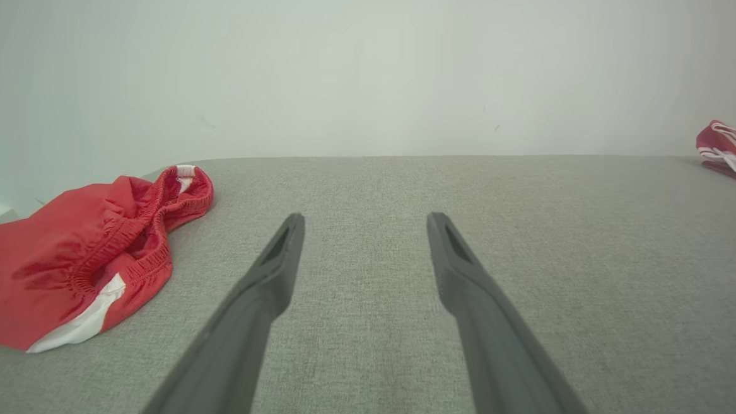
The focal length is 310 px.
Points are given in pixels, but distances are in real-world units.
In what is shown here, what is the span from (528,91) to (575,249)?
0.429 meters

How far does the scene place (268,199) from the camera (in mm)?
344

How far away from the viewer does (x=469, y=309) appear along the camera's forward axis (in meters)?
0.076

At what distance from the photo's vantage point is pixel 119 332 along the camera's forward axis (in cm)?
20.1

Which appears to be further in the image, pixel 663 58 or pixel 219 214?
pixel 663 58

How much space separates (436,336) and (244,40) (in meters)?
0.584

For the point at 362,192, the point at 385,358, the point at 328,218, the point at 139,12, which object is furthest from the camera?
the point at 139,12

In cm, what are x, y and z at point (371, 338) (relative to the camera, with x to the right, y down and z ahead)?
(0.3, 8.8, 19.8)

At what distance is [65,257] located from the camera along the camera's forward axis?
208 mm

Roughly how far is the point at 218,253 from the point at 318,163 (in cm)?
21.0

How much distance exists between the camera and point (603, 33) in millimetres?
530

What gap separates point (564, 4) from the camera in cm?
51.1

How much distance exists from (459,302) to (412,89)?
562 mm

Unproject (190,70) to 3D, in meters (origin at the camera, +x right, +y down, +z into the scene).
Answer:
(-0.337, -0.261, 0.562)

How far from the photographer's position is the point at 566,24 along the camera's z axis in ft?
1.722

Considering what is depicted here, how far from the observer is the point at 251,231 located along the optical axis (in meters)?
0.292

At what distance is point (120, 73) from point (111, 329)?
1.908ft

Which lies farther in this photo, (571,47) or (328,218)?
(571,47)

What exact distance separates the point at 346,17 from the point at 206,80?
0.954ft

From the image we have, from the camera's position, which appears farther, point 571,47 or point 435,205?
point 571,47

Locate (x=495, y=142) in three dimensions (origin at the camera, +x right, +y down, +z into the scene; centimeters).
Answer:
(26.3, -13.3, 62.8)

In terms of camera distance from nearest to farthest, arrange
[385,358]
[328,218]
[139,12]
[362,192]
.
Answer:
[385,358]
[328,218]
[362,192]
[139,12]

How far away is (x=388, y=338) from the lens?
0.198 meters
